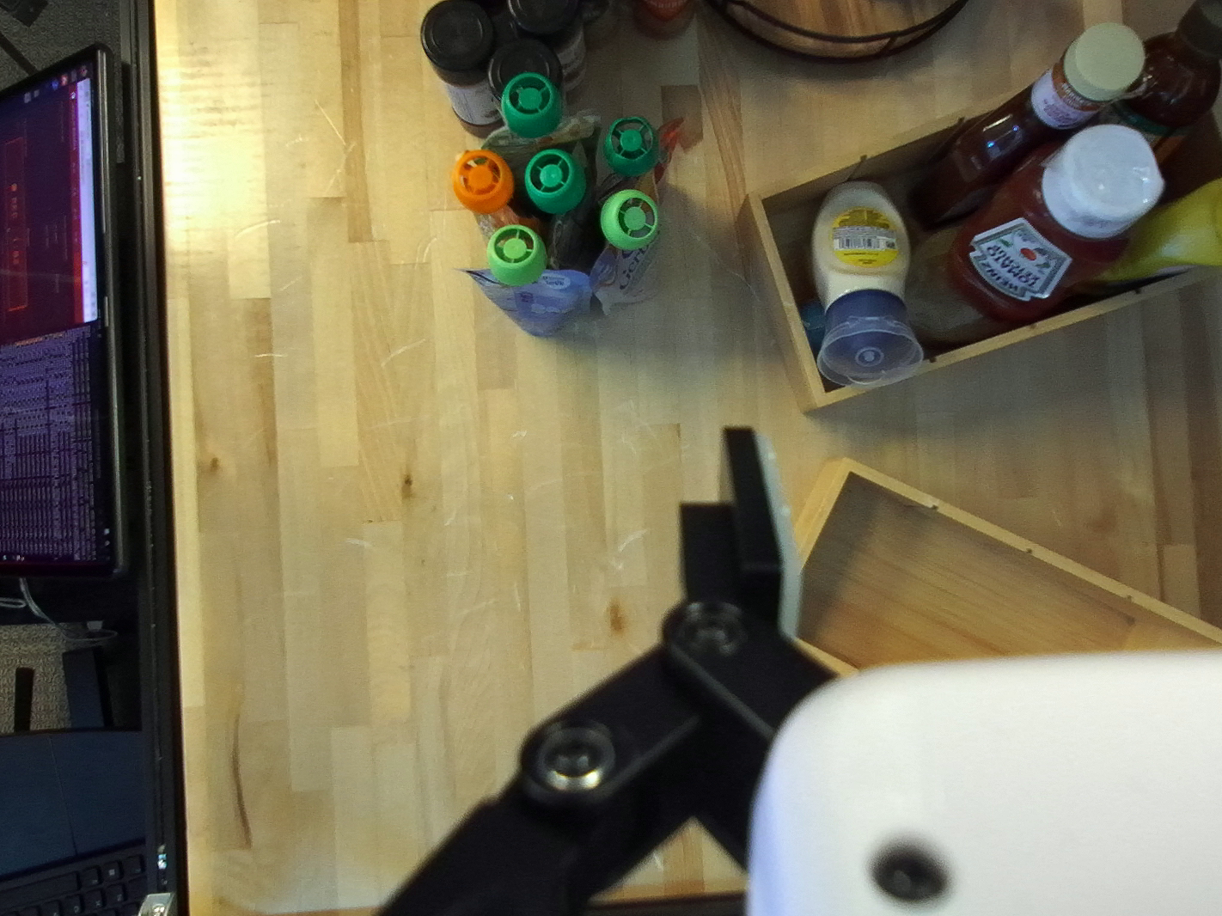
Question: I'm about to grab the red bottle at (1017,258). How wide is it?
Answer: Approximately 71 millimeters.

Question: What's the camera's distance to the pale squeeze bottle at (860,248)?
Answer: Roughly 571 millimeters from the viewpoint.

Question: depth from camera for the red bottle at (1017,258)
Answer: That's 520 millimeters.

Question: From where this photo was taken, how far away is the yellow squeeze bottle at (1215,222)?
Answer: Its depth is about 476 millimeters.

